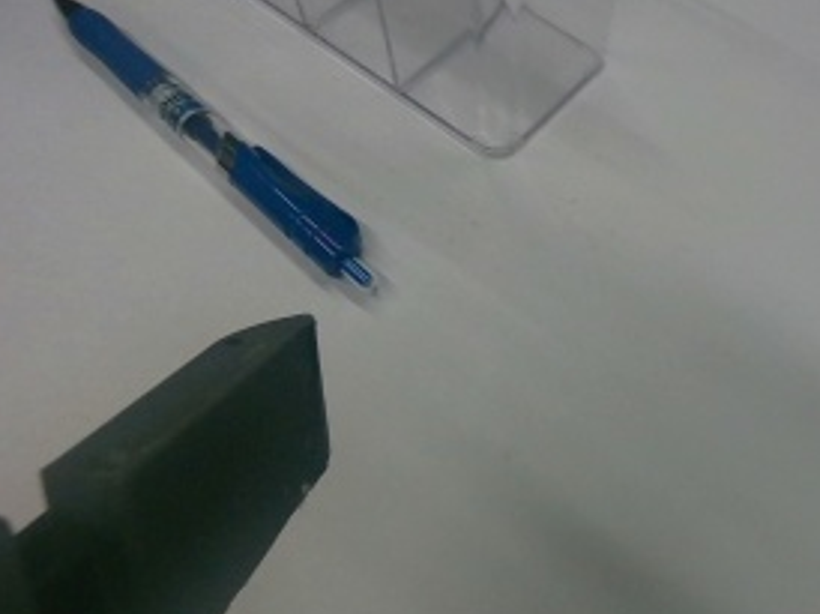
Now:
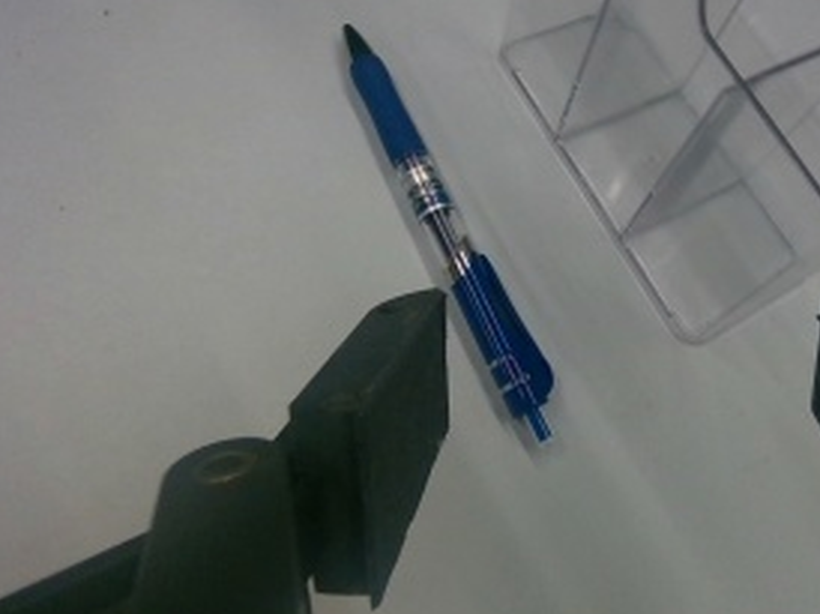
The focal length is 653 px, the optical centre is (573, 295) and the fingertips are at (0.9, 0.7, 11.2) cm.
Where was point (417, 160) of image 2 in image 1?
[158, 81]
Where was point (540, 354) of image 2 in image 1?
[336, 207]
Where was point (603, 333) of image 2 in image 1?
[406, 177]
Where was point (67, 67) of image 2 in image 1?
out of view
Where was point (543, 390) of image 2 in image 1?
[348, 237]
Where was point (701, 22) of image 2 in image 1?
out of view
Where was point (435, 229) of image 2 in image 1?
[195, 134]
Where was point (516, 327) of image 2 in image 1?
[303, 191]
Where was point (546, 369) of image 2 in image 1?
[347, 219]
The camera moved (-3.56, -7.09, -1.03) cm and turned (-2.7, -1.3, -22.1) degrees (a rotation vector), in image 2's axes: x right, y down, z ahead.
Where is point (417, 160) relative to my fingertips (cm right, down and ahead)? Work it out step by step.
Same point in image 1: (158, 81)
Lens distortion: small
With the camera's turn undone = (158, 81) rotated by (2.7, 1.3, 22.1) degrees = (287, -90)
Parallax in y = -90 − 160 = -250 px
Pixels from centre = -90 − 295 = -385 px
Depth = (focal length × move down − pixels from centre × move ahead) / parallax = (653 × (-7.09) − (-385) × (-1.03)) / (-250) = (-4629.77 − 396.55) / (-250) = -5026.32 / (-250) = 20.1 cm
Right of the camera = (x − centre x) × depth / focal length = (417 − 573) × 20.1 / 653 = -4.8 cm
Down from the camera = (y − centre y) × depth / focal length = (160 − 295) × 20.1 / 653 = -4.2 cm
From the fingertips = (right, down, depth) − fingertips = (-4.8, -4.2, 20.1) − (0.9, 0.7, 11.2) = (-5.7, -4.9, 8.9) cm
Between the fingers? no
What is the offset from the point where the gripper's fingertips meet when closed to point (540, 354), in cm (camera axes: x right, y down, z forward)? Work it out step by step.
Same point in image 1: (336, 207)
Lens distortion: small
With the camera's turn undone = (336, 207) rotated by (2.7, 1.3, 22.1) degrees = (406, 96)
Parallax in y = 96 − 354 = -258 px
Pixels from centre = 96 − 295 = -199 px
Depth = (focal length × move down − pixels from centre × move ahead) / parallax = (653 × (-7.09) − (-199) × (-1.03)) / (-258) = (-4629.77 − 204.97) / (-258) = -4834.74 / (-258) = 18.7 cm
Right of the camera = (x − centre x) × depth / focal length = (540 − 573) × 18.7 / 653 = -0.9 cm
Down from the camera = (y − centre y) × depth / focal length = (354 − 295) × 18.7 / 653 = 1.7 cm
From the fingertips = (right, down, depth) − fingertips = (-0.9, 1.7, 18.7) − (0.9, 0.7, 11.2) = (-1.8, 1.0, 7.5) cm
Between the fingers? no
